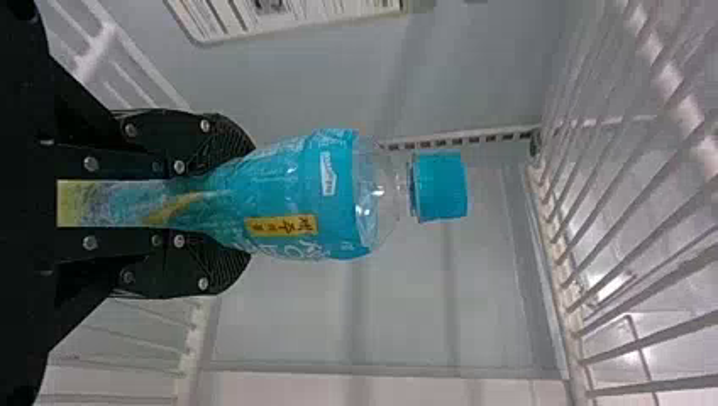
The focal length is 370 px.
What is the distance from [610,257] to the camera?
0.19m

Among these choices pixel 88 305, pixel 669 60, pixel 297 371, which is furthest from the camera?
pixel 297 371

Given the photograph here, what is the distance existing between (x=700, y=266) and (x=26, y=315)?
185 millimetres

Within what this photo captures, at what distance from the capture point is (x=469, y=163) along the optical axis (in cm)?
33.9

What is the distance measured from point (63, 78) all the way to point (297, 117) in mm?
216

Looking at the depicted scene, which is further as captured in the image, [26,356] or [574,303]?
[574,303]

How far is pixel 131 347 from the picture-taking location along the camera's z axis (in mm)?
236

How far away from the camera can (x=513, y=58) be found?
0.819 feet

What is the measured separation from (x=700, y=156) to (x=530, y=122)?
0.632 ft

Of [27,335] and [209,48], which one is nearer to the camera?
[27,335]

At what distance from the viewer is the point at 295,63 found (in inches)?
10.31

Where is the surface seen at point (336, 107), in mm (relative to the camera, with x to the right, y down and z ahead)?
(-23, -77, 300)

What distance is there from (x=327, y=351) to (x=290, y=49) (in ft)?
0.77

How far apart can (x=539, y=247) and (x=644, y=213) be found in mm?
149

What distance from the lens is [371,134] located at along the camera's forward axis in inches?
12.81

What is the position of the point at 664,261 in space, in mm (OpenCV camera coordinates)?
(118, 24, 144)

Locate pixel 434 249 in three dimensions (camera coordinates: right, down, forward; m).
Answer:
(0.061, 0.042, 0.322)

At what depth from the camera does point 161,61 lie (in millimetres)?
263

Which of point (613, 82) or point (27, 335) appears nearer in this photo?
point (27, 335)

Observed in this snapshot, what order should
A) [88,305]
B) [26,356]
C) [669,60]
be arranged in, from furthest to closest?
[669,60]
[88,305]
[26,356]

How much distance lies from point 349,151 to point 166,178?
0.222 ft

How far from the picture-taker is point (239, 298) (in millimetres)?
336

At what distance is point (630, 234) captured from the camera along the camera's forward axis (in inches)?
6.58
